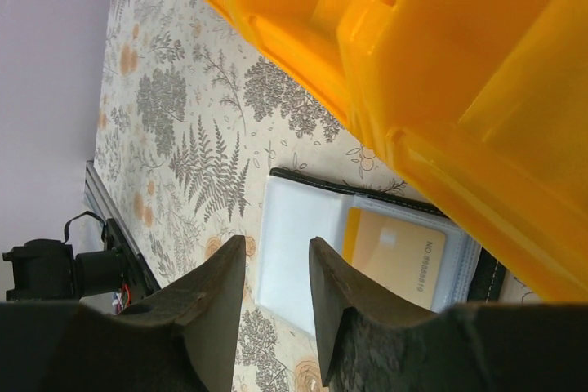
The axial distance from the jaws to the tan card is 0.015 m.
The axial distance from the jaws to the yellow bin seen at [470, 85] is 0.048 m.
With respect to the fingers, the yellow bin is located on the right.
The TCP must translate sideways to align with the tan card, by 0.058 m right.
